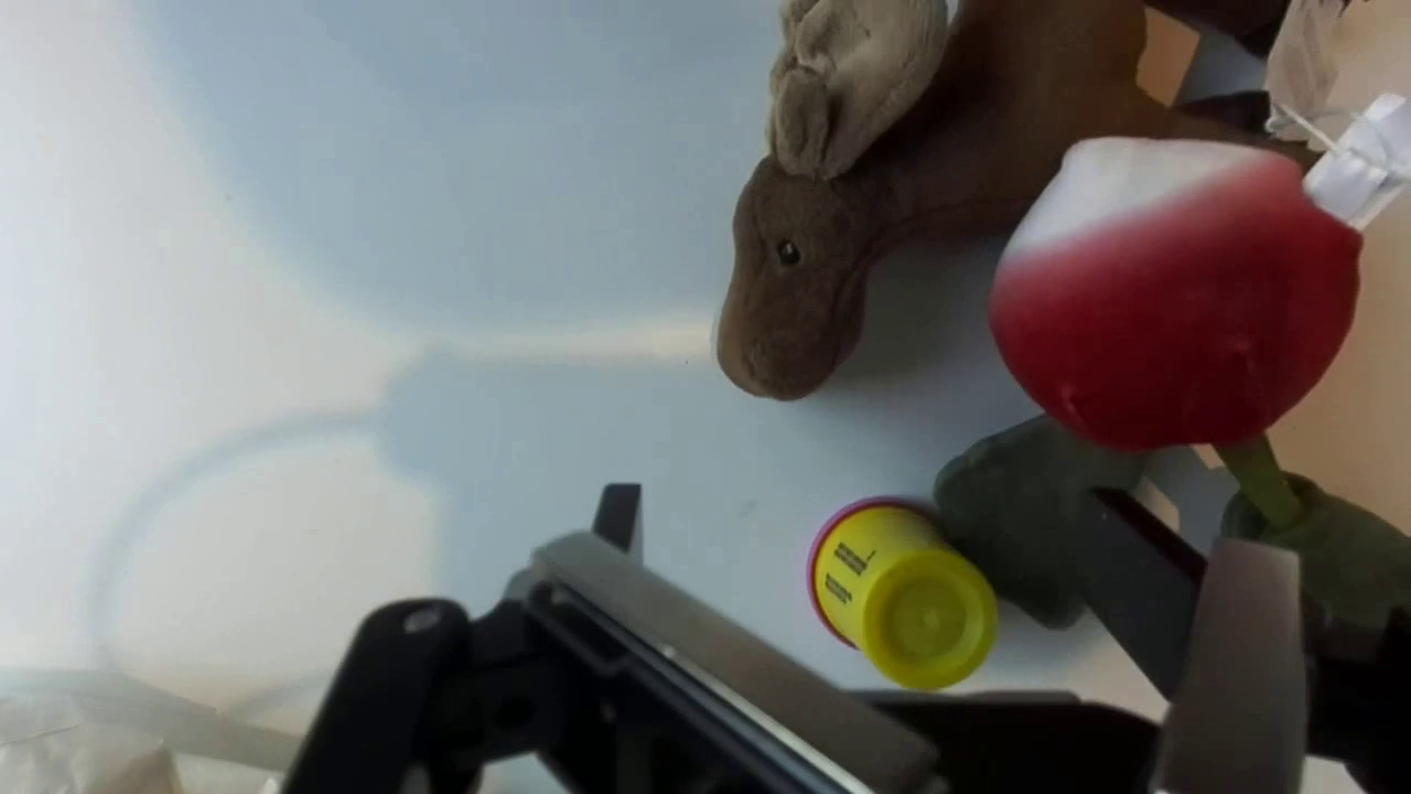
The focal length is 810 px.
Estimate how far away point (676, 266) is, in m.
0.27
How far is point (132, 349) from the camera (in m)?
0.27
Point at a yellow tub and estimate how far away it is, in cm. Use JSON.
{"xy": [906, 596], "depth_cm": 21.8}
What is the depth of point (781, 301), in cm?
21.9
